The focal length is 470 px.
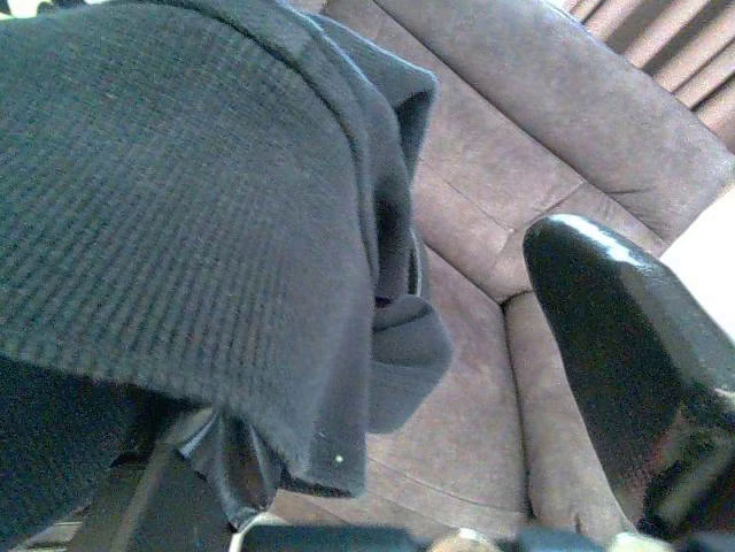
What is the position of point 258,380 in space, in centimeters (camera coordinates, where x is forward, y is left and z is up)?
(6.0, 1.4, -1.4)

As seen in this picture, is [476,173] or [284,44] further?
[476,173]

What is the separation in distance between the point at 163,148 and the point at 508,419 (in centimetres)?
74.0

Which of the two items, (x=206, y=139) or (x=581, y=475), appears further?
(x=581, y=475)

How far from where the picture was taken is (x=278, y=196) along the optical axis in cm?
6.6

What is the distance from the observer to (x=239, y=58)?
0.068m

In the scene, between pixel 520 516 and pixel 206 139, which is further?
pixel 520 516

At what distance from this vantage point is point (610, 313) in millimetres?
72

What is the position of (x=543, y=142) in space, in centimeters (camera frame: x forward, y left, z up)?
(90.8, -34.1, 24.6)

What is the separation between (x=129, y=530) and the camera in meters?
0.056

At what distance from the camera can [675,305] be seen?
64 mm

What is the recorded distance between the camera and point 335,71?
0.258ft

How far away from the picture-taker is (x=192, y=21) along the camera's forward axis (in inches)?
2.70

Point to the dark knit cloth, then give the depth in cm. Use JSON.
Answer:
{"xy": [173, 230], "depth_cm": 5.9}

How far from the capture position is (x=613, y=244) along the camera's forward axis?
7.6 cm

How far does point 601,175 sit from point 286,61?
3.222 feet

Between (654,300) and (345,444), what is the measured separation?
0.060 m
